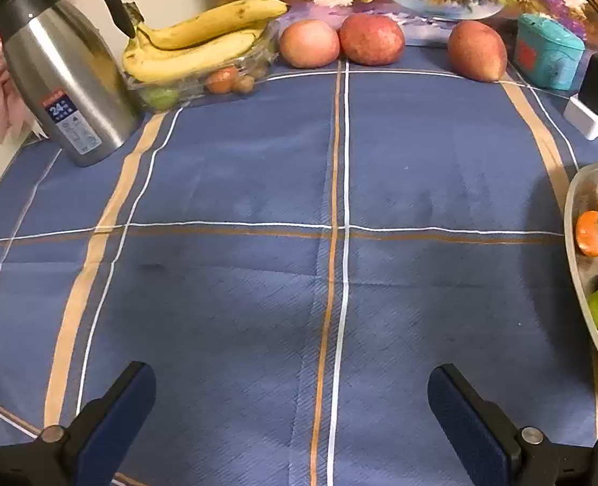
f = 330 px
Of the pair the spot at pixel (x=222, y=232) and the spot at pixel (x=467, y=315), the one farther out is the spot at pixel (x=222, y=232).
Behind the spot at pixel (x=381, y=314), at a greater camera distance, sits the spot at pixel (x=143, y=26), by 12cm.
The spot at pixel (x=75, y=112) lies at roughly 30cm from the camera.
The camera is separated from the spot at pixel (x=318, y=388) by 19cm.
